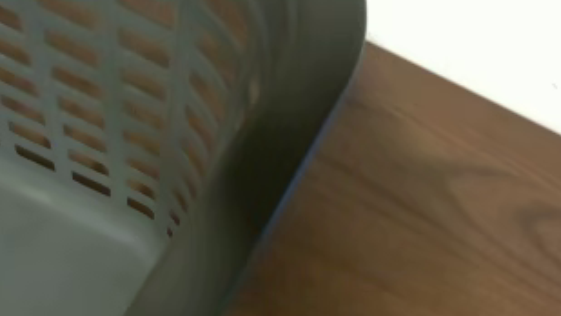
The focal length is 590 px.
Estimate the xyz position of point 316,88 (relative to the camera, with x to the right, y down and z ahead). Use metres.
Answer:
(0.010, -0.018, 0.152)

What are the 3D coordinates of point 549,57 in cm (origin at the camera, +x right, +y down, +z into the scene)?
(21.7, -8.2, 45.9)

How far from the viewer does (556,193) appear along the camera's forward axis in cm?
47.7

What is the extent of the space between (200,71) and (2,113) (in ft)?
0.550

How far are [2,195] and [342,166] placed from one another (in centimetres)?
23.2

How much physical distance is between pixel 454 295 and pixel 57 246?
0.275m

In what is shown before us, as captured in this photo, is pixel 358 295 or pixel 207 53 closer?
pixel 207 53

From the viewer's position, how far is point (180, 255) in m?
0.127

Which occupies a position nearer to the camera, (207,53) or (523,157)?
(207,53)

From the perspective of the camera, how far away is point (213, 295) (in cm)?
12.2

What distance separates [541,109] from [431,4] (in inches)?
5.49

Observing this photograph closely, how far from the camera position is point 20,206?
404 mm

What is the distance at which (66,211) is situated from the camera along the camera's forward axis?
40.4 cm

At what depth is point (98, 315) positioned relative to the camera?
0.377 m

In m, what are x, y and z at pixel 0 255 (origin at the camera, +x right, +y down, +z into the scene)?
(-0.171, 0.061, 0.388)

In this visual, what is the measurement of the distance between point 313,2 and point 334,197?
0.292 meters

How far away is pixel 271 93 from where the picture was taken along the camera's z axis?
151 mm

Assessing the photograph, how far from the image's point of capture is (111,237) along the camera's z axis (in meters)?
0.401

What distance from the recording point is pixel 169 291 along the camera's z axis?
12.3 centimetres

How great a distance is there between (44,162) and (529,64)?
0.369 m

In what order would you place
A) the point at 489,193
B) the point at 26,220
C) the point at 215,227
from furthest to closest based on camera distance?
1. the point at 489,193
2. the point at 26,220
3. the point at 215,227

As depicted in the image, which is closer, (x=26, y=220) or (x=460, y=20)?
(x=26, y=220)

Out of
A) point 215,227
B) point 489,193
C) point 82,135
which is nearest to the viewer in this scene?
point 215,227
